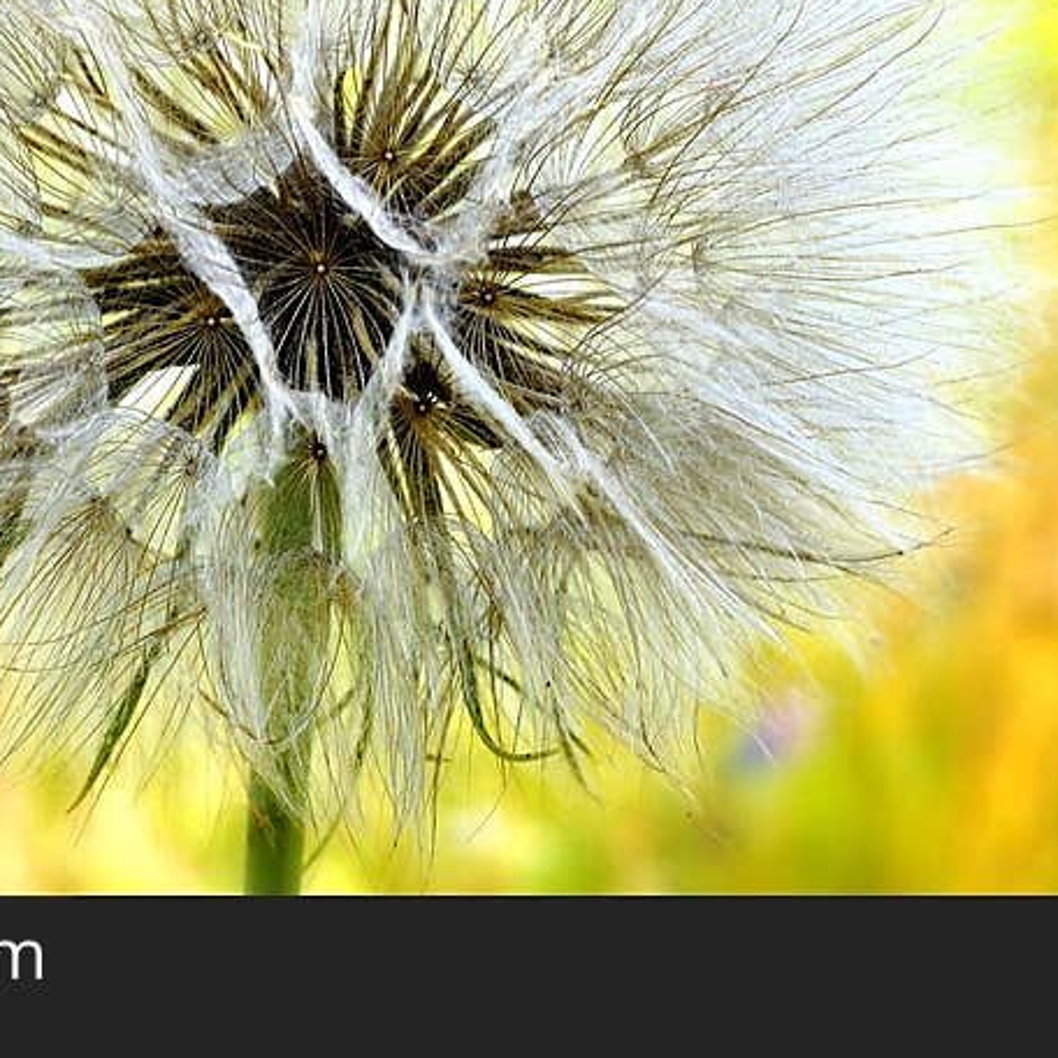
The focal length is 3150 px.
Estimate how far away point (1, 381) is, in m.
0.192
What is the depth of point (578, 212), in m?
0.192
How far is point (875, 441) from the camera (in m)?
0.197
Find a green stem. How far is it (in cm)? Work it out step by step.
Pixel: (288, 667)
Edge pixels: (270, 894), (307, 448)
Size in the image = sqrt((307 - 270)^2 + (894 - 448)^2) = 448 px
Physical size: about 2.7 cm
Distance from the camera = focal length * physical size / size in the image = 3150 * 2.7 / 448 = 19.0 cm
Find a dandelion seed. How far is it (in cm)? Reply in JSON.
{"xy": [328, 196], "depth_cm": 19.2}
